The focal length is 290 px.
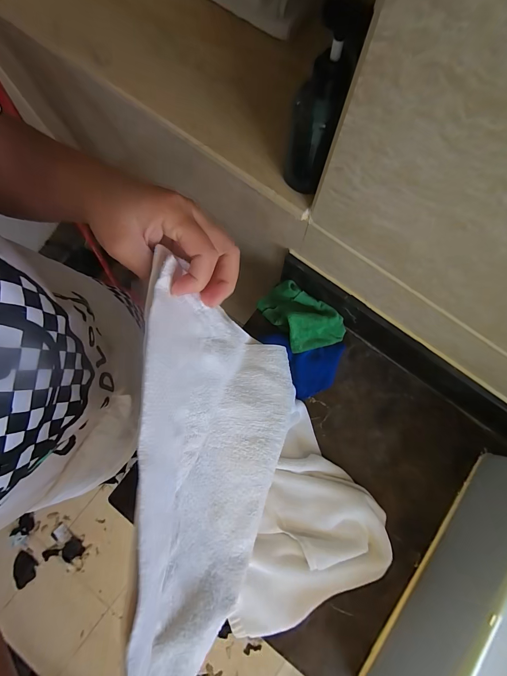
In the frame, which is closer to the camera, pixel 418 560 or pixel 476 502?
pixel 418 560

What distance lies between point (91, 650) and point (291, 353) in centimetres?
137.3

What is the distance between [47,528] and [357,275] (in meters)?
1.36

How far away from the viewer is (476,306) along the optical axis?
0.33 meters

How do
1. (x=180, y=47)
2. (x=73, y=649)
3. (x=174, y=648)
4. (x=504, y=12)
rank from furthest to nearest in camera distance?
1. (x=73, y=649)
2. (x=180, y=47)
3. (x=174, y=648)
4. (x=504, y=12)

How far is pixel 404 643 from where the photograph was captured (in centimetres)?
50.0

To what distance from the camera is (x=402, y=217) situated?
0.30 metres

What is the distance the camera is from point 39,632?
1.01 meters

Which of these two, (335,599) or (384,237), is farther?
(335,599)

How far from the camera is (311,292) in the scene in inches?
21.02

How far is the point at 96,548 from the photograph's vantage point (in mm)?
1069

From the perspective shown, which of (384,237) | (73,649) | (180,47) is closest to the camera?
(384,237)

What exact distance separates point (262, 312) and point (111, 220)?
380mm

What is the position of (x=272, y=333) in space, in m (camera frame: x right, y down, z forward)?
(0.036, -0.008, 0.555)

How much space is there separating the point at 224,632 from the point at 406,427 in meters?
1.05

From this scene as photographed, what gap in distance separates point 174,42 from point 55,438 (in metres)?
0.54

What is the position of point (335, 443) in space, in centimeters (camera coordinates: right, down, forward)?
(14.6, 18.8, 52.3)

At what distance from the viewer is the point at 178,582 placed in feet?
0.88

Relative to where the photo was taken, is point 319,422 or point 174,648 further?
point 319,422

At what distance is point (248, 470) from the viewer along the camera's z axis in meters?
0.41

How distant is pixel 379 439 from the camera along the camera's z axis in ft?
1.74

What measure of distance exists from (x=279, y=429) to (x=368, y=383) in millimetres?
201

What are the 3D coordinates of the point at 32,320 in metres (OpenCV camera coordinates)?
(-0.142, -0.011, 0.189)
